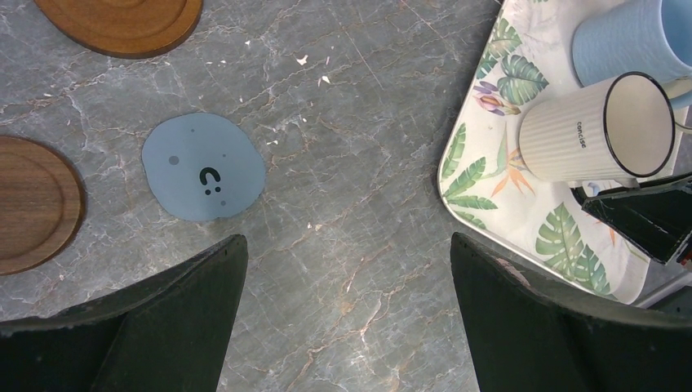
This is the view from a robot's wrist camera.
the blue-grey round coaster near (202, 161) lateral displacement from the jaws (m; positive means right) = -0.111
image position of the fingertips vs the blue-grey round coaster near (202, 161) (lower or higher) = lower
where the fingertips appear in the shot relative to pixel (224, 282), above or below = above
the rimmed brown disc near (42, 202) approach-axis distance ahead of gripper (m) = 0.065
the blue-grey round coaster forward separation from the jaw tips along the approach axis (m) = 0.112
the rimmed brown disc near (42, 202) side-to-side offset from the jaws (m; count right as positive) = -0.202
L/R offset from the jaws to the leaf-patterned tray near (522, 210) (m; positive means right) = +0.183
